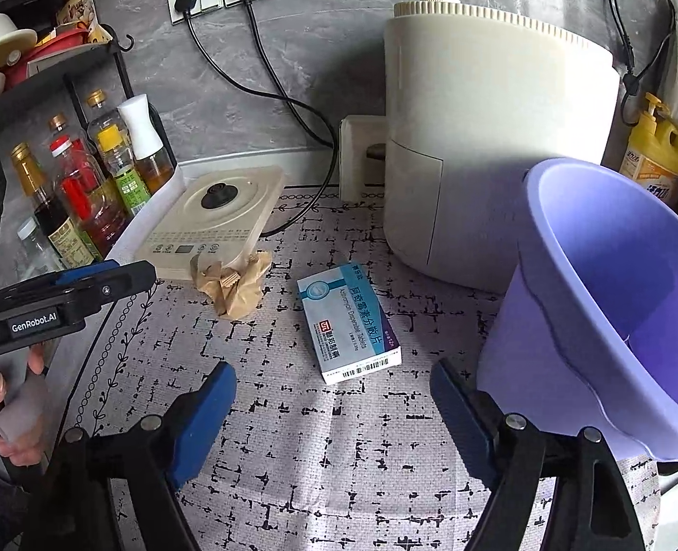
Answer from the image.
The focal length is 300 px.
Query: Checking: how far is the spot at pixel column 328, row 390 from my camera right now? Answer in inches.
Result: 9.0 in
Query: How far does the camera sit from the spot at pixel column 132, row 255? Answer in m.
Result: 0.364 m
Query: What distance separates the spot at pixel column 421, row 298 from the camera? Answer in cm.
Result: 28.6 cm
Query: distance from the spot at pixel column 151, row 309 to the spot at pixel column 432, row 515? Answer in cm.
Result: 34.9 cm
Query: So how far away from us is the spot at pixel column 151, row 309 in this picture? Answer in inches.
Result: 11.9 in
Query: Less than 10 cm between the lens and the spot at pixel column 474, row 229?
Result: Nope
